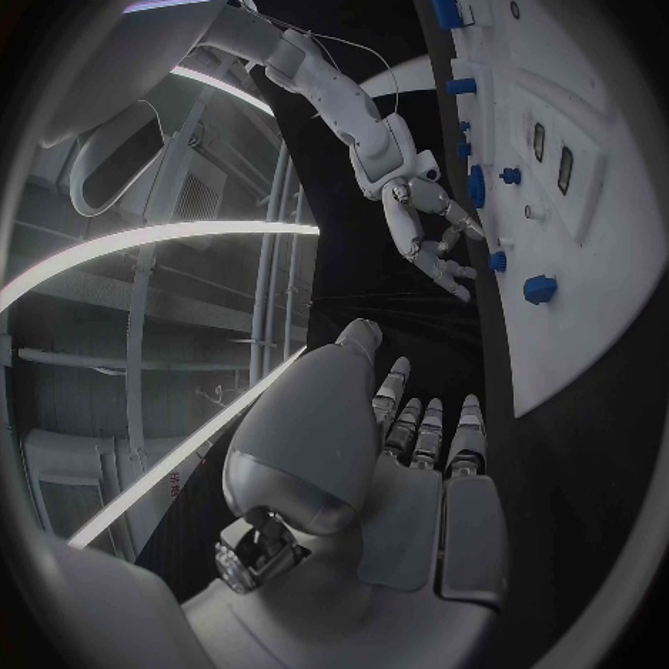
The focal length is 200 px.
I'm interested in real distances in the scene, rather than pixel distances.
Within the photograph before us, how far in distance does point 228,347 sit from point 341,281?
168.1 centimetres

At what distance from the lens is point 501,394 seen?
204mm

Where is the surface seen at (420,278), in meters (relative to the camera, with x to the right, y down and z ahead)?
(0.498, -0.262, 1.053)

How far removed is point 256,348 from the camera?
217.5 cm

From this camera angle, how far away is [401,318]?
1.019 meters

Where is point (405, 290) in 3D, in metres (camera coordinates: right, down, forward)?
(0.421, -0.211, 1.092)

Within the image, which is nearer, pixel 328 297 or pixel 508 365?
pixel 508 365

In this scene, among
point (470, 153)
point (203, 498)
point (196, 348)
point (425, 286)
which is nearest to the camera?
point (470, 153)

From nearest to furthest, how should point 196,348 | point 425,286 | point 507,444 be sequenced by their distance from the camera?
point 507,444 → point 425,286 → point 196,348

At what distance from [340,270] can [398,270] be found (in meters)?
0.465

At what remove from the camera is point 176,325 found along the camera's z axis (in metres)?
1.753

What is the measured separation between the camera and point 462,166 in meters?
0.316

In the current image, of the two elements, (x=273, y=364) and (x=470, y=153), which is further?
(x=273, y=364)

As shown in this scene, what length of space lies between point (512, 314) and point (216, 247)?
103.53 inches

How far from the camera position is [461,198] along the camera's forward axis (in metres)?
0.380

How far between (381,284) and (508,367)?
1.053m

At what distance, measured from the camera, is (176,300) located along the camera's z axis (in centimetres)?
157.4

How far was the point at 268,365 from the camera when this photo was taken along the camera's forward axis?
7.484 feet

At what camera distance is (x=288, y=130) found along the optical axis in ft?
3.779

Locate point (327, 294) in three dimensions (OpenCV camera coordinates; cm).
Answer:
(-5.4, -24.1, 144.7)

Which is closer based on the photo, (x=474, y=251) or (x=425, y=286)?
(x=474, y=251)

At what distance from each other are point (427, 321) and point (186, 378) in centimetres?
254.3

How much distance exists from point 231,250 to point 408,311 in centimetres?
222.2
